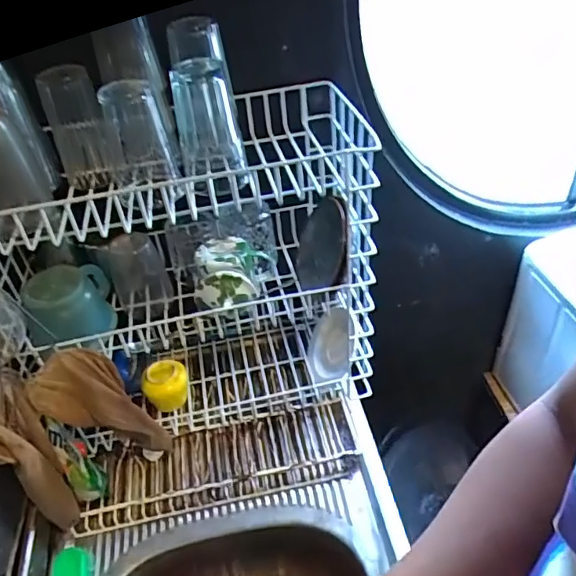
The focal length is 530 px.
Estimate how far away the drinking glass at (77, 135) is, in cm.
63.6
